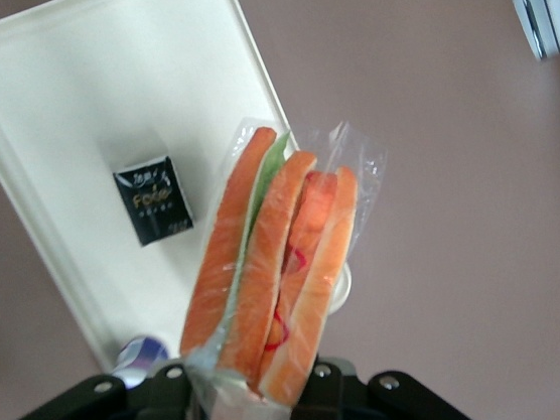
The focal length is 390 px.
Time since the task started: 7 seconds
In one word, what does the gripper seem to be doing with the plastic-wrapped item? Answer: Grasping
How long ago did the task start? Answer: 7 seconds ago
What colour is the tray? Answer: The tray is white.
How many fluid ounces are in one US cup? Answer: There are 8 fluid ounces in one US cup.
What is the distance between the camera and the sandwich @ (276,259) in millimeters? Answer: 129 mm
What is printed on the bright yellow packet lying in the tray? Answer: The packet is black, not yellow.
